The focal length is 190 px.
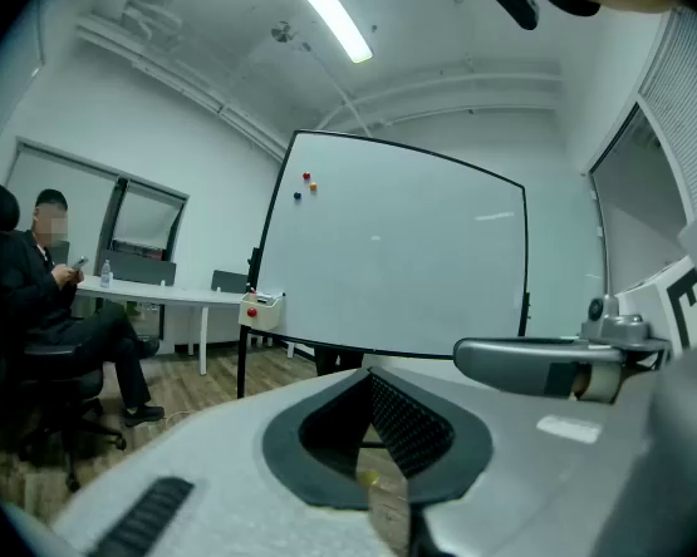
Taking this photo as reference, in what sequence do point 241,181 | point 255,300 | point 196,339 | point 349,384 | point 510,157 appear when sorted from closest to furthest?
1. point 349,384
2. point 255,300
3. point 510,157
4. point 196,339
5. point 241,181

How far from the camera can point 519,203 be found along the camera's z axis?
694mm

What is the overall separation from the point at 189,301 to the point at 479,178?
7.077 ft

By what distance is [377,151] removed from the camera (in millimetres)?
713

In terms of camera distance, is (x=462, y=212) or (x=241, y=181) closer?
(x=462, y=212)

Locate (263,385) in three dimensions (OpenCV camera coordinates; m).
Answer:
(-0.852, 1.057, 1.650)

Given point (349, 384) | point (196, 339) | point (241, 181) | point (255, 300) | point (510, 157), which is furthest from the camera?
point (241, 181)

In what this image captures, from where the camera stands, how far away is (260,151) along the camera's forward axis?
2.312m

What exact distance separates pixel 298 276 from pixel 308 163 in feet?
1.551

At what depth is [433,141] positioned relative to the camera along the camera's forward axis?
1788 millimetres

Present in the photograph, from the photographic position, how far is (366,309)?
2.238 ft

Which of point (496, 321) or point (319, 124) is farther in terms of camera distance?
point (319, 124)

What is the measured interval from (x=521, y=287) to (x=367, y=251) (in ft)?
2.425

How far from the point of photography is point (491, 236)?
689 millimetres

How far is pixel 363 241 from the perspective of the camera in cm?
69.4

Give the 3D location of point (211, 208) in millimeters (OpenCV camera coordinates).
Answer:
(-1673, -843, 1971)

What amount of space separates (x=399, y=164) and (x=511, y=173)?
1.631 meters

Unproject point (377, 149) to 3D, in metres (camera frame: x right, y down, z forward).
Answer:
(0.118, -0.553, 0.713)

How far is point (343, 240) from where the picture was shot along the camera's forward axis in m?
0.695

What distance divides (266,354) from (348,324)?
2270mm

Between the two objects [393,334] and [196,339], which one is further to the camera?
[196,339]

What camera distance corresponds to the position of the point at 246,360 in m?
2.086

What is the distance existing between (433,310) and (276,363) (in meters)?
2.212
